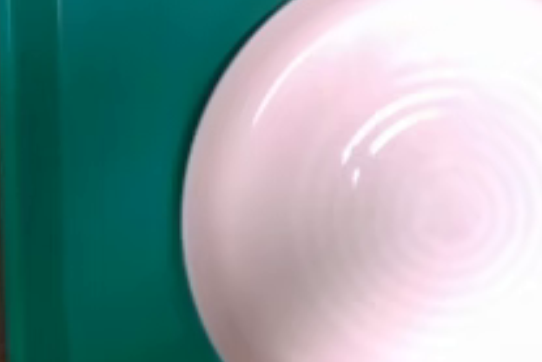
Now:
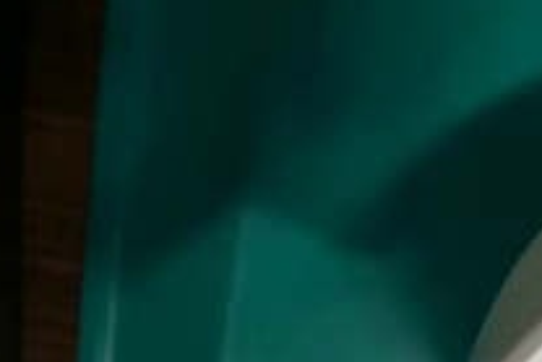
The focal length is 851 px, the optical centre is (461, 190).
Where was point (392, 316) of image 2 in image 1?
out of view
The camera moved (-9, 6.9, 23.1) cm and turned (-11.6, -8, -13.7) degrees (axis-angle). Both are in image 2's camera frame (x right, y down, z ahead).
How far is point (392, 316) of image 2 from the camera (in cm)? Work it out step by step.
In image 1: out of view, so can't triangulate
Estimated depth ≈ 12.2 cm
